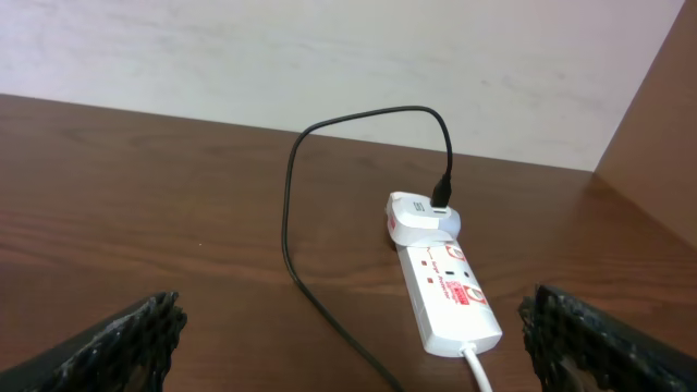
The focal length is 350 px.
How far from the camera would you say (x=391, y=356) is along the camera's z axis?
26.9cm

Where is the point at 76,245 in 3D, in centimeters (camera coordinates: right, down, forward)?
(-24.4, 4.7, 31.8)

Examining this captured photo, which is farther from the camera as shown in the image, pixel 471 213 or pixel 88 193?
pixel 471 213

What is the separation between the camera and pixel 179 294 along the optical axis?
0.290 m

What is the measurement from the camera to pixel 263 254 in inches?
13.55

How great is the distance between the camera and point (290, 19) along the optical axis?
52.2cm

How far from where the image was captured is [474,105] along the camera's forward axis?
606 mm

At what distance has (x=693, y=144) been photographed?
1.653 ft

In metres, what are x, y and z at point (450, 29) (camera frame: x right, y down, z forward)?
(0.162, -0.253, 0.543)

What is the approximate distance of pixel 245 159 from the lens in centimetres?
50.4

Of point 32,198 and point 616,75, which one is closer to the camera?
point 32,198

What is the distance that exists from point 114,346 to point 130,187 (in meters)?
0.395

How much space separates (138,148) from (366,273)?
14.52 inches

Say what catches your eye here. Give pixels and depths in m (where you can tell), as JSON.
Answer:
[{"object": "socket", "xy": [447, 289], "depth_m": 0.300}, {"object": "charger cable", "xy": [285, 218]}]

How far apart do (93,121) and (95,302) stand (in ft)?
1.247

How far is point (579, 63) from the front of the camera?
57.9 centimetres

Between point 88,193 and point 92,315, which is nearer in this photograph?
point 92,315

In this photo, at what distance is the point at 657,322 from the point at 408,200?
0.271m
